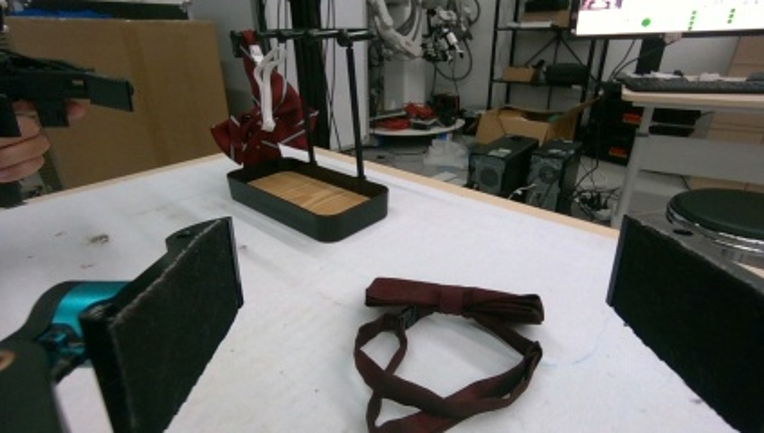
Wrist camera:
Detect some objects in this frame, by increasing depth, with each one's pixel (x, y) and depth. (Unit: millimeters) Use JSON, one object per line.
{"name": "maroon bow tie", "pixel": [496, 311], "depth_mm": 250}
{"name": "black tray organizer", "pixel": [325, 204], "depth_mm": 447}
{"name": "black keyboard", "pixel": [633, 83], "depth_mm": 1249}
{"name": "cardboard box", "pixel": [173, 71], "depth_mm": 1773}
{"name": "cardboard box", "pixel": [541, 125], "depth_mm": 2337}
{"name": "cardboard box", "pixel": [557, 18], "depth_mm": 2622}
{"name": "cardboard box", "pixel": [523, 74], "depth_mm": 2840}

